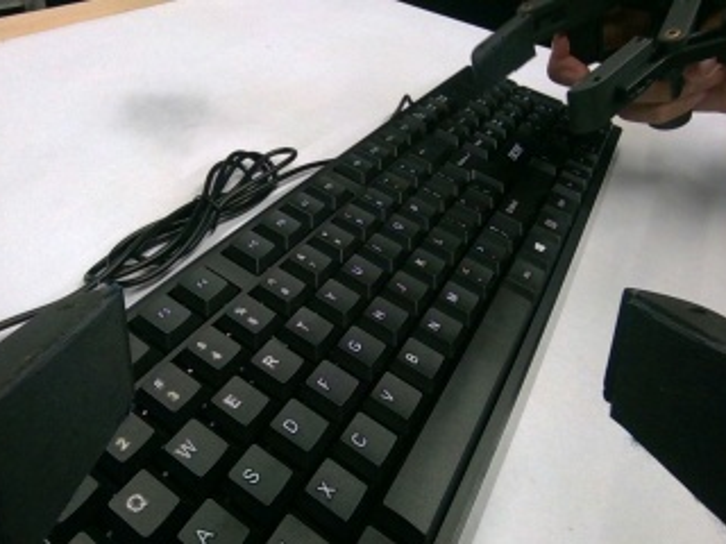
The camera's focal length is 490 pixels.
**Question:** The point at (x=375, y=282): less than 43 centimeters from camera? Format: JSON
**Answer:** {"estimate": true}

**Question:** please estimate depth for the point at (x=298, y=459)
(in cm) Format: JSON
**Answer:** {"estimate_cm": 14.3}

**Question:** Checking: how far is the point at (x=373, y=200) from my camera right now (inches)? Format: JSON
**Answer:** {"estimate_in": 9.4}

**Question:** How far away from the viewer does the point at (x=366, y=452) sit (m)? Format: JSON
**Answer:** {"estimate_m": 0.147}

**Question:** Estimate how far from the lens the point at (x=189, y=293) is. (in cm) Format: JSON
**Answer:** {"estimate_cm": 17.4}

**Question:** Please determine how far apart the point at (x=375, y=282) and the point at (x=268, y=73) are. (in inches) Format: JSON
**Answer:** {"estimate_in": 9.5}

